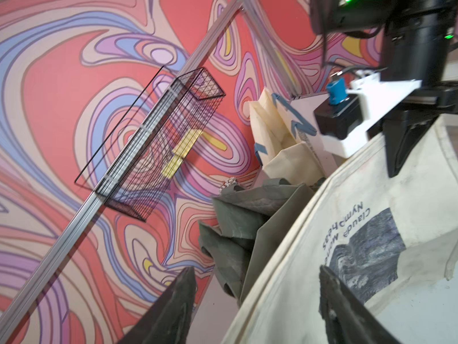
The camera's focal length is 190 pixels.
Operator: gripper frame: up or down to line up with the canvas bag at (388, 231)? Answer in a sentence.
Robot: In gripper coordinates, pointing straight at the canvas bag at (388, 231) requires the gripper to move down.
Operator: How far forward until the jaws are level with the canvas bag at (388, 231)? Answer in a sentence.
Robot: The approach depth from the fingertips to the canvas bag at (388, 231) is about 12.9 cm.
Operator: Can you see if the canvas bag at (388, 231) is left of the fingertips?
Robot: No.
